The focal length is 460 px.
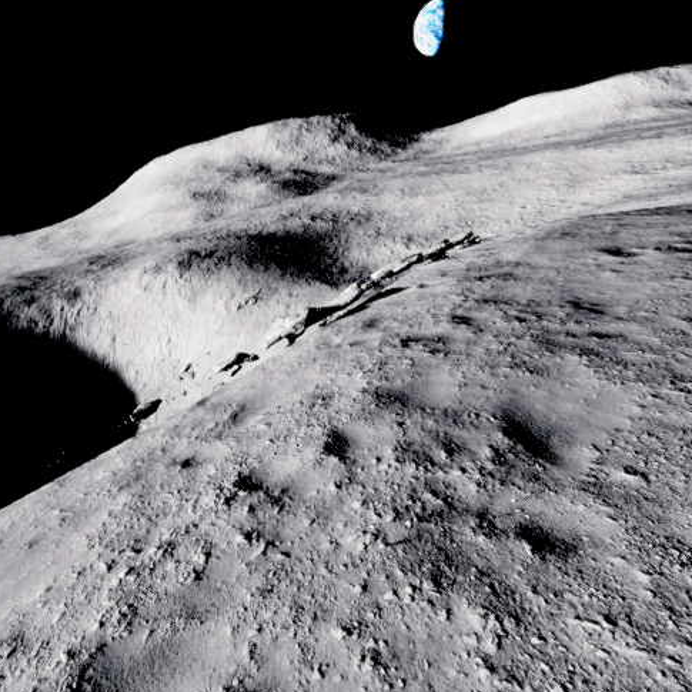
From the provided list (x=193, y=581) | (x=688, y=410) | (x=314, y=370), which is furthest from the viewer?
(x=314, y=370)

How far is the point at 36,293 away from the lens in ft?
250

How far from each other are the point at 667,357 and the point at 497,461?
9.47ft

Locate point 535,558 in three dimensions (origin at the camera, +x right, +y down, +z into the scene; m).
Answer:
(1.30, 1.48, 3.18)

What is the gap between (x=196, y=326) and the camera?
65.4 meters

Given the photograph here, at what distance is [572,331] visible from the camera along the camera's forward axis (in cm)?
682

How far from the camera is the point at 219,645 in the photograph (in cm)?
293

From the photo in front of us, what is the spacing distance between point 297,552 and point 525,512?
5.99 feet

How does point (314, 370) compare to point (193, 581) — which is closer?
point (193, 581)

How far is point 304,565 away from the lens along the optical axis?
346 cm

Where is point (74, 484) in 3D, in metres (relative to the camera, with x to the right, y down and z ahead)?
(-3.64, 1.86, 5.92)

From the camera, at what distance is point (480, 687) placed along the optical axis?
8.06 feet

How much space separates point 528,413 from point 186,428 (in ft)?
16.2

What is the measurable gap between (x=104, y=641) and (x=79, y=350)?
7560 cm

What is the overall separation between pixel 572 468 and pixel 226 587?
302 cm

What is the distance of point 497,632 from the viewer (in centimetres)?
273

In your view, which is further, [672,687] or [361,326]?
[361,326]

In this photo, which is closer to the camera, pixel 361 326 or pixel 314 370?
pixel 314 370

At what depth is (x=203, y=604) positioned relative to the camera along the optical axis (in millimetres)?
3271

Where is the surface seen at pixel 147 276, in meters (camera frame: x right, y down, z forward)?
(-33.11, -11.51, 74.79)

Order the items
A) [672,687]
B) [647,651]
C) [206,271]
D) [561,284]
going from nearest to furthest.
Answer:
[672,687]
[647,651]
[561,284]
[206,271]

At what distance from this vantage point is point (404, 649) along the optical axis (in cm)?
271

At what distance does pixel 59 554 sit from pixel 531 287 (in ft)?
28.9
